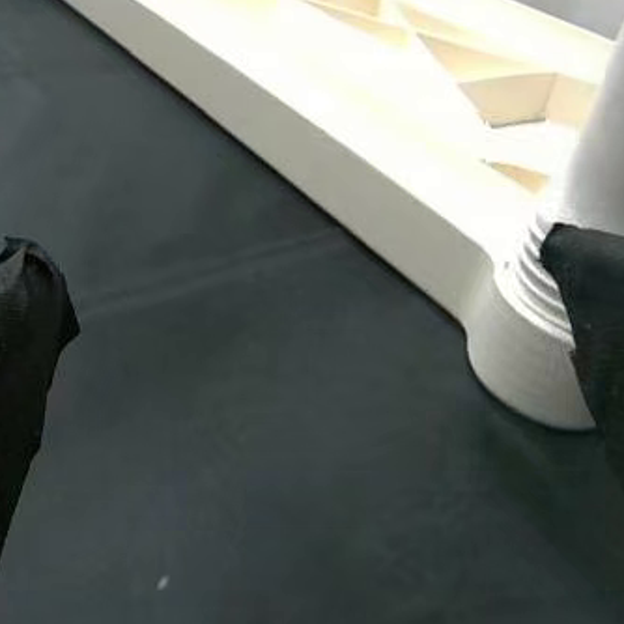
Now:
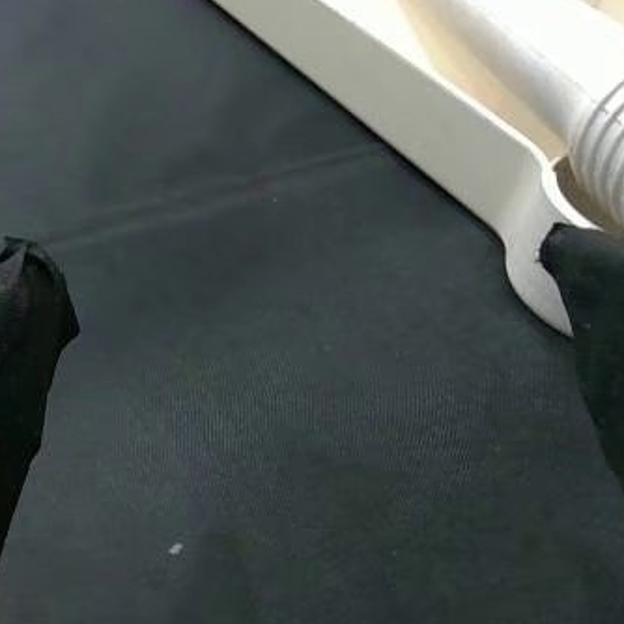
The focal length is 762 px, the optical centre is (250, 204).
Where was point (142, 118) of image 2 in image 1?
[130, 210]
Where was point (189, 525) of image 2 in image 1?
[173, 564]
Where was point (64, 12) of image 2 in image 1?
[58, 113]
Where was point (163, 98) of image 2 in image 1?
[148, 191]
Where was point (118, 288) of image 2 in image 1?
[110, 361]
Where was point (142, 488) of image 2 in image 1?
[133, 532]
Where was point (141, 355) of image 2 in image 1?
[130, 419]
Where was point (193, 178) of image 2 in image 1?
[175, 263]
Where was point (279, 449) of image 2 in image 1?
[250, 499]
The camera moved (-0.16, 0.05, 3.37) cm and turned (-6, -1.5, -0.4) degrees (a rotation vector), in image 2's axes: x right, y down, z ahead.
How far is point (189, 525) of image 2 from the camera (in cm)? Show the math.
Match in image 1: (173, 564)
Lens distortion: small
Without the rotation = (173, 564) rotated by (6, 1.5, 0.4) degrees = (194, 470)
Parallax in y = 470 - 525 = -55 px
Pixels from centre = 470 - 204 = 266 px
Depth = (focal length · move down - pixels from centre · move ahead) / parallax = (762 · 0.05 - 266 · 3.37) / (-55) = (38.1 - 896.42) / (-55) = -858.32 / (-55) = 15.6 cm
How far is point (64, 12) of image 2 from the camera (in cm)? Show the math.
Match in image 1: (58, 113)
Lens distortion: small
Without the rotation = (58, 113) rotated by (6, 1.5, 0.4) degrees = (77, 30)
Parallax in y = 30 - 12 = 18 px
Pixels from centre = 30 - 204 = -174 px
Depth = (focal length · move down - pixels from centre · move ahead) / parallax = (762 · 0.05 - (-174) · 3.37) / 18 = (38.1 - (-586.38)) / 18 = 624.48 / 18 = 34.7 cm
